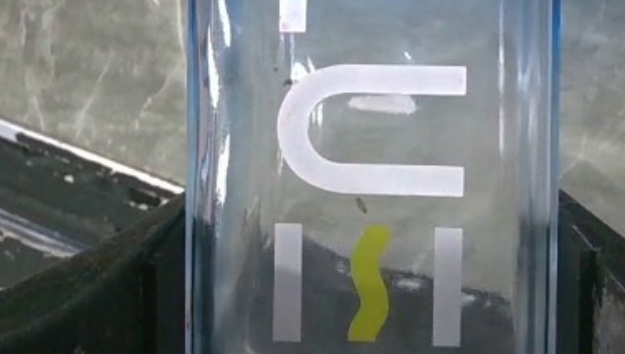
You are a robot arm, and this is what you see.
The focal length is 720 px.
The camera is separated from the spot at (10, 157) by 39 centimetres.
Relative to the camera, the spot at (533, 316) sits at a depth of 11 centimetres.
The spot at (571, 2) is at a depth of 23 centimetres.
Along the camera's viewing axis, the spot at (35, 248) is 41 centimetres out.
